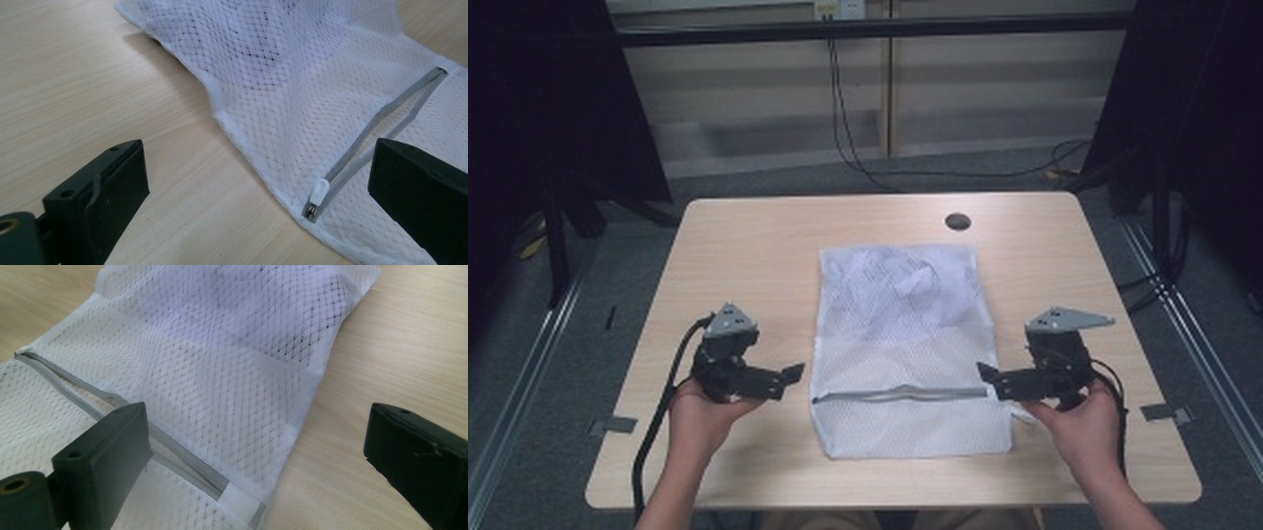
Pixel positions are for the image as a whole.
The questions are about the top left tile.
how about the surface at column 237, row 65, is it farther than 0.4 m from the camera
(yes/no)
No
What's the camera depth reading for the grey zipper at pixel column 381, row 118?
0.231 m
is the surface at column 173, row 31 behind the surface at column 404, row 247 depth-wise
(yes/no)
Yes
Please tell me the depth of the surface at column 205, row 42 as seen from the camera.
0.214 m
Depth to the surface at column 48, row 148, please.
0.190 m
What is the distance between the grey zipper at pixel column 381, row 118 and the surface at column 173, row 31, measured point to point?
0.217 m
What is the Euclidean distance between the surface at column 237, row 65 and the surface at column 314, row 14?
0.109 m
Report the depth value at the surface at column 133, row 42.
0.264 m
